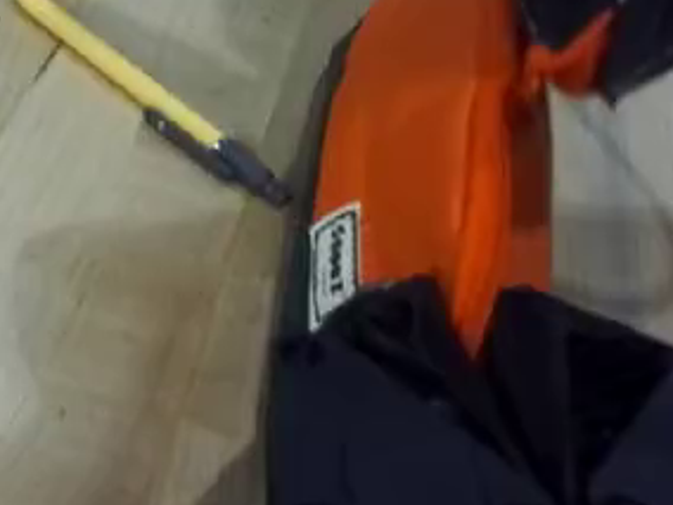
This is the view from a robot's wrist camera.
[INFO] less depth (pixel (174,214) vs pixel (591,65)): pixel (591,65)
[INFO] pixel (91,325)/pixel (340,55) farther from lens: pixel (340,55)
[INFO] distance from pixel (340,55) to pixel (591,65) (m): 0.185
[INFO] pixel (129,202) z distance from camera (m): 0.298
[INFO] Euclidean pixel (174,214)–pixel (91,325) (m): 0.056
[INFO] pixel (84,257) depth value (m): 0.278
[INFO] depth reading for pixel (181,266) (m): 0.288
